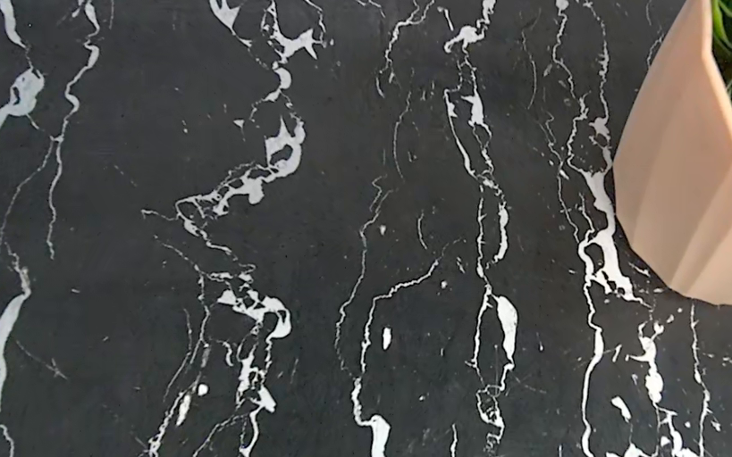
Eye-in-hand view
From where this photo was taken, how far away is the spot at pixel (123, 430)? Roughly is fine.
26 cm.
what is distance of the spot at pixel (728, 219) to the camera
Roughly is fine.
17 cm.
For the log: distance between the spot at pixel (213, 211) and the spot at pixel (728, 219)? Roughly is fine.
21 cm.
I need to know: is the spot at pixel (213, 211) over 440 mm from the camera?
No.
